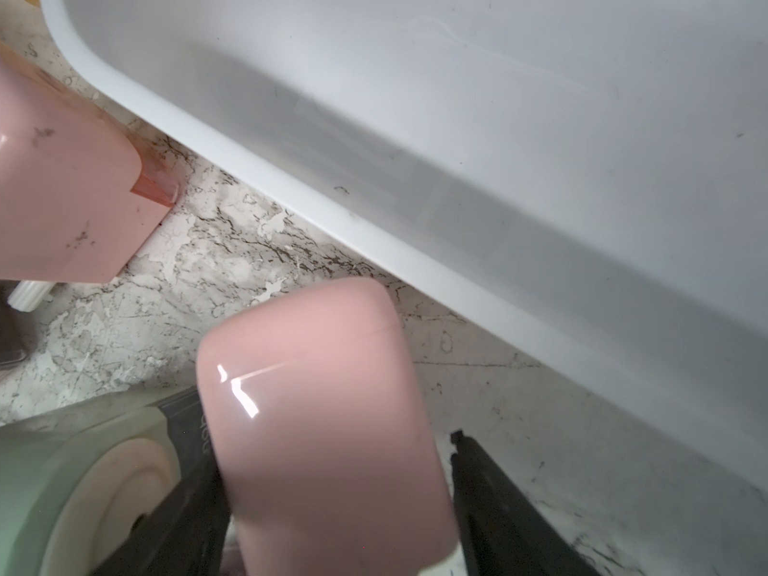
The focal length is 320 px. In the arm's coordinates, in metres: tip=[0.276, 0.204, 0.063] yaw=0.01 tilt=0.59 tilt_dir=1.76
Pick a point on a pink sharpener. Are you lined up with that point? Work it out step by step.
Pink sharpener: pixel (317, 400)
Where the gripper would land: (344, 463)
Gap right in the picture ≈ -0.004 m
Gap up in the picture ≈ 0.022 m
Picture right, in the arm's axes = (cos(yaw), sin(yaw)) = (cos(0.01), sin(0.01)) = (1.000, 0.010)
Picture up, in the arm's axes = (-sin(yaw), cos(yaw)) = (-0.010, 1.000)
Move = gap right × picture right + gap up × picture up = -0.004 × (1.000, 0.010) + 0.022 × (-0.010, 1.000) = (-0.004, 0.022) m
New position = tip + move = (0.276, 0.204) + (-0.004, 0.022) = (0.272, 0.226) m
Length of the move = √((-0.004)² + 0.022²) = 0.022 m
Lined up (within 0.02 m)? 0.022 ≥ 0.02, so no
